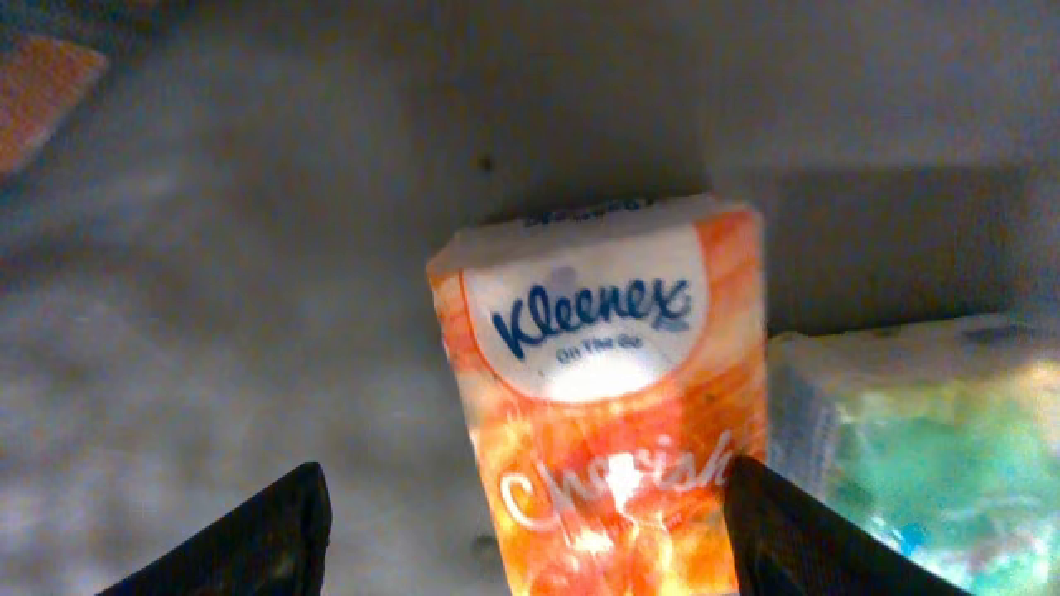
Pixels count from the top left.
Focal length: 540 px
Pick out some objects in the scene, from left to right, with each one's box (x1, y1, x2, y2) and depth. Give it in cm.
1. orange Kleenex tissue pack: [427, 195, 768, 596]; 8.0 cm
2. green tissue pack: [768, 315, 1060, 594]; 8.4 cm

